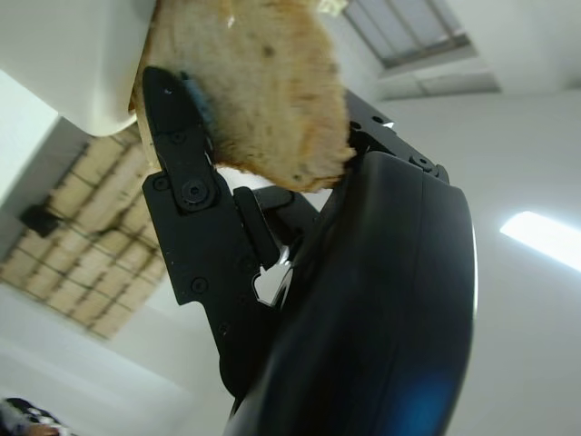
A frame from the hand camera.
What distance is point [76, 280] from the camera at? 317 cm
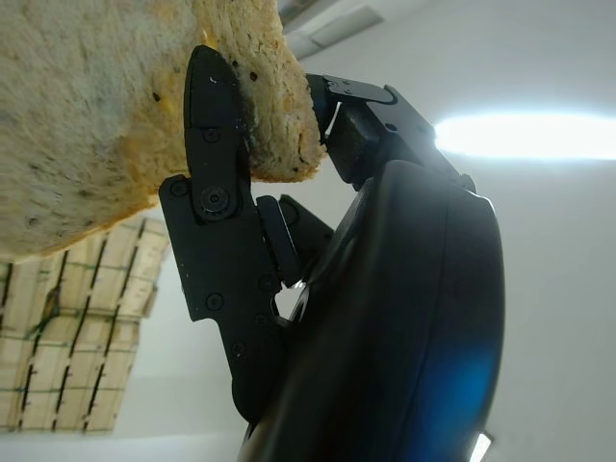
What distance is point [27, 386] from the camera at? 270 cm
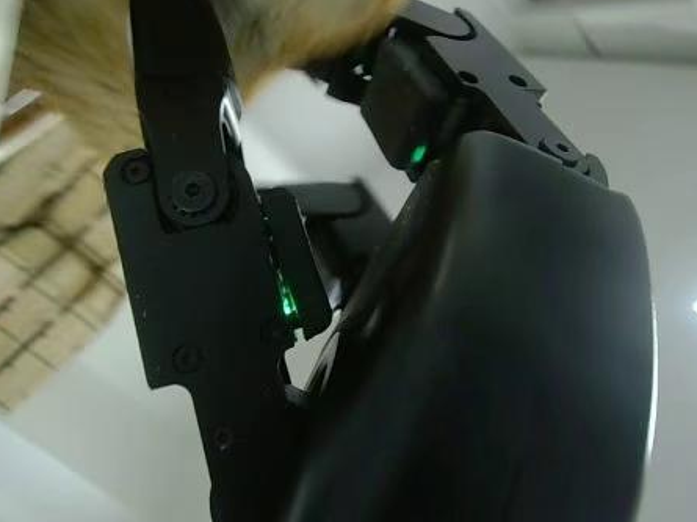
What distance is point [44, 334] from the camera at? 322 cm
